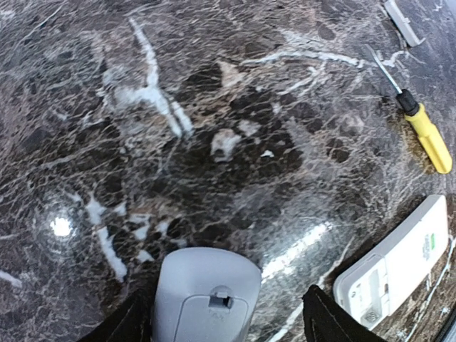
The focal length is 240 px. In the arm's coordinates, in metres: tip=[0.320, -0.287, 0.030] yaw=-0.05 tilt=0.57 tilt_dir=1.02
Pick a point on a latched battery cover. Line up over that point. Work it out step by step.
Latched battery cover: at (206, 306)
Spot straight below the gripper: (227, 301)
Offset right in the picture ≈ -0.010 m
Offset up in the picture ≈ 0.002 m
Picture right, in the arm's axes = (cos(yaw), sin(yaw)) = (cos(-0.05), sin(-0.05)) = (0.999, -0.050)
Picture up, in the arm's axes = (-sin(yaw), cos(yaw)) = (0.050, 0.999)
Move = offset right × picture right + offset up × picture up = -0.010 × (0.999, -0.050) + 0.002 × (0.050, 0.999) = (-0.010, 0.002) m
New position = tip + move = (0.320, -0.287) + (-0.010, 0.002) = (0.310, -0.285) m
Length of the move = √((-0.010)² + 0.002²) = 0.010 m
Lined up to begin with (within 0.02 m)? 0.010 < 0.02, so yes
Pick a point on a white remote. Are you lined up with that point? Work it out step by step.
White remote: at (395, 271)
Spot straight below the gripper: (227, 301)
Offset right in the picture ≈ 0.117 m
Offset up in the picture ≈ -0.012 m, ignoring height (the point only appears above the landing spot because of the viewpoint)
Picture right, in the arm's axes = (cos(yaw), sin(yaw)) = (cos(-0.05), sin(-0.05)) = (0.999, -0.050)
Picture up, in the arm's axes = (-sin(yaw), cos(yaw)) = (0.050, 0.999)
Move = offset right × picture right + offset up × picture up = 0.117 × (0.999, -0.050) + (-0.012) × (0.050, 0.999) = (0.116, -0.018) m
New position = tip + move = (0.320, -0.287) + (0.116, -0.018) = (0.436, -0.305) m
Length of the move = √(0.116² + (-0.018)²) = 0.117 m
Lined up (within 0.02 m)? 0.117 ≥ 0.02, so no
